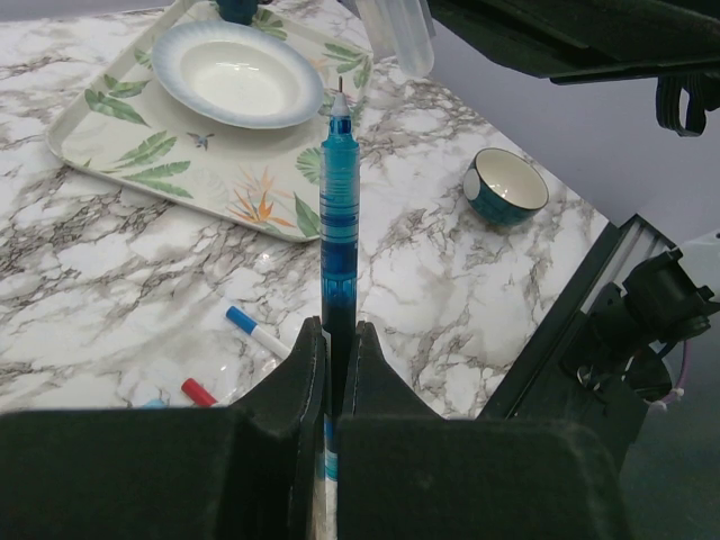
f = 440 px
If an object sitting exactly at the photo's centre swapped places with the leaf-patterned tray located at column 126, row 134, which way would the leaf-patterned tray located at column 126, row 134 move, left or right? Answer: right
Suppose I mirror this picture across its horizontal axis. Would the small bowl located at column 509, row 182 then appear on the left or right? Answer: right
